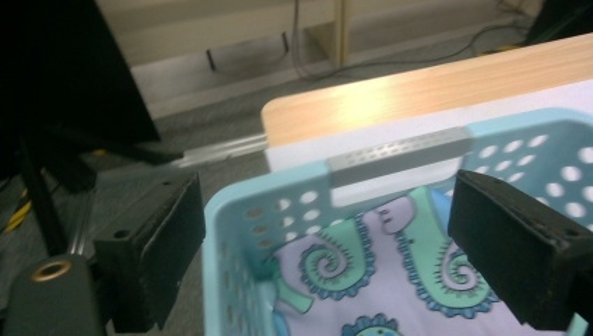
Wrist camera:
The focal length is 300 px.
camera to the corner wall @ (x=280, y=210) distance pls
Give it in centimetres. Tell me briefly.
It's roughly 16.2 centimeters from the lens.
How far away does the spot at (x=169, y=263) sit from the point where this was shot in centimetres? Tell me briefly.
About 7.3 centimeters from the camera.
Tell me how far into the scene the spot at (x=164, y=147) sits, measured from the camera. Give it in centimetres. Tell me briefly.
I'd say 116.4 centimeters.
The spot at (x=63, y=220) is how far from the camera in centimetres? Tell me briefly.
It's about 100.1 centimeters away.
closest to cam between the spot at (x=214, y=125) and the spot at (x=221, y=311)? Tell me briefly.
The spot at (x=221, y=311) is the nearer one.
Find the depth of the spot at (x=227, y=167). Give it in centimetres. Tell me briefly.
It's roughly 111.4 centimeters from the lens.
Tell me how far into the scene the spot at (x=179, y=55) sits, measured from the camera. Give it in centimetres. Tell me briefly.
It's about 120.0 centimeters away.
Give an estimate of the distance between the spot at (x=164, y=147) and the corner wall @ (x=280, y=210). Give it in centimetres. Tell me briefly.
The distance is about 112.3 centimeters.
